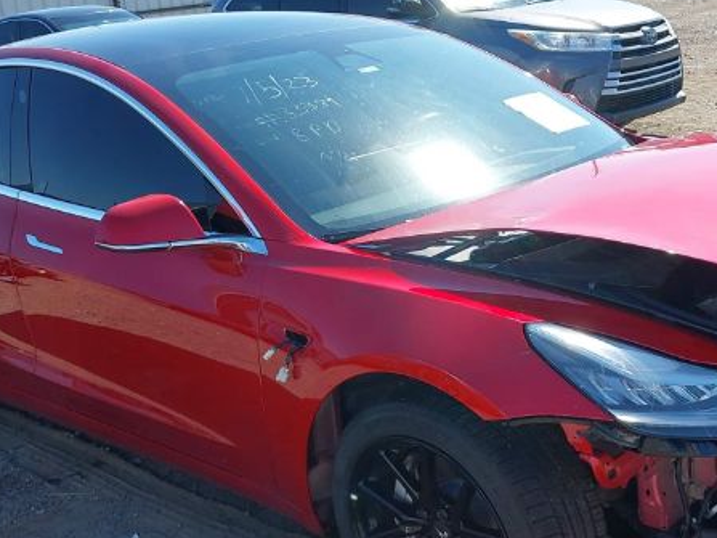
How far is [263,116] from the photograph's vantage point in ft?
11.6

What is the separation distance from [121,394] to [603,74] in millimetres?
6595

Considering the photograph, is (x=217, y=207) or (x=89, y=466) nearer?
(x=217, y=207)

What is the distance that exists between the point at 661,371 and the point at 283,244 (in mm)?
1180

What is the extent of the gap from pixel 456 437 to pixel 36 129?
2.26 meters

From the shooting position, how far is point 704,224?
273 centimetres

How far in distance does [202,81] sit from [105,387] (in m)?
1.14

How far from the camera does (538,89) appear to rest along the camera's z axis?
13.8ft

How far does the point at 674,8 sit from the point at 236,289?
26403mm

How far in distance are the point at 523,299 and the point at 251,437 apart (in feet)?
3.46

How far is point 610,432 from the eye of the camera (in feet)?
8.00

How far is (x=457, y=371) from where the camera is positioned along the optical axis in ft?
8.70

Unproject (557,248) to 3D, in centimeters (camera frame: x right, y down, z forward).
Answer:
(58, -6, 310)

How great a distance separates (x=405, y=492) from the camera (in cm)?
295

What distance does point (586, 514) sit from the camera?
2.64 m

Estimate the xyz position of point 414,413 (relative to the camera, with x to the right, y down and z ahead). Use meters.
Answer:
(0.15, 0.38, 2.76)

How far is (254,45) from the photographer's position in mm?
3957

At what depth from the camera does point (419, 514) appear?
2.91 m

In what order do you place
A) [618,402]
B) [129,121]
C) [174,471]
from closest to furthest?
1. [618,402]
2. [129,121]
3. [174,471]

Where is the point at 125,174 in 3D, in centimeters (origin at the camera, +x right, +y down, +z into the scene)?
(-79, -32, 364)

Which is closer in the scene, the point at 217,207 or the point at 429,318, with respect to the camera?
the point at 429,318

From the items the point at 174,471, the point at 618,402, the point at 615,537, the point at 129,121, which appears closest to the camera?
the point at 618,402

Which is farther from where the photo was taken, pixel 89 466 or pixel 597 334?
pixel 89 466
